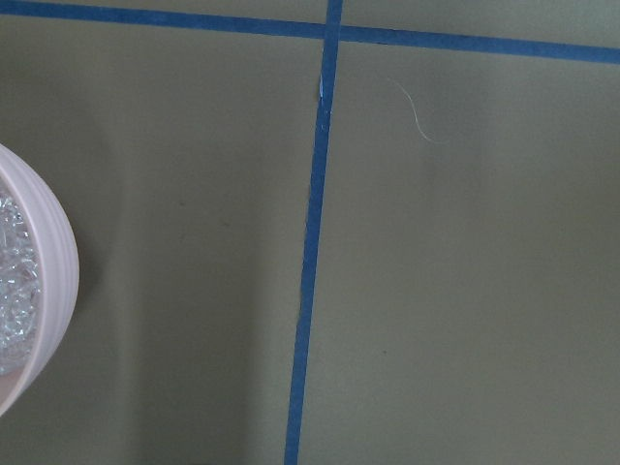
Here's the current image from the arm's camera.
est. distance the surface at [43, 413] to the surface at [583, 326]: 40 cm
the surface at [467, 358] distance from viewpoint: 32 cm
distance from camera to the surface at [583, 326]: 32 cm
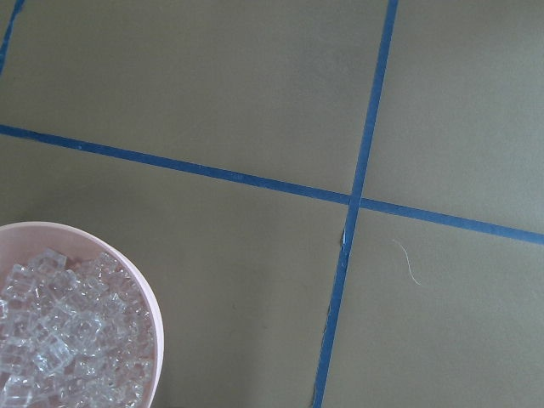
est. distance the surface at [358, 42] to the surface at [401, 167]: 14 cm
the surface at [149, 213] distance from viewpoint: 40 cm
distance from camera to the surface at [48, 53]: 42 cm
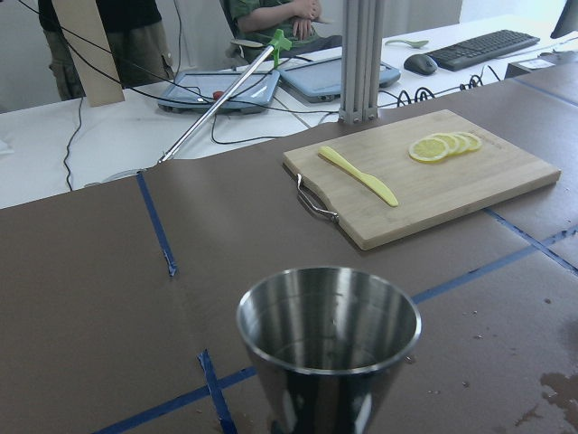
est. distance the surface at [49, 111] to the surface at [98, 339]: 95 cm
the surface at [564, 413] distance from viewpoint: 34 cm
distance from camera to the surface at [83, 59]: 107 cm
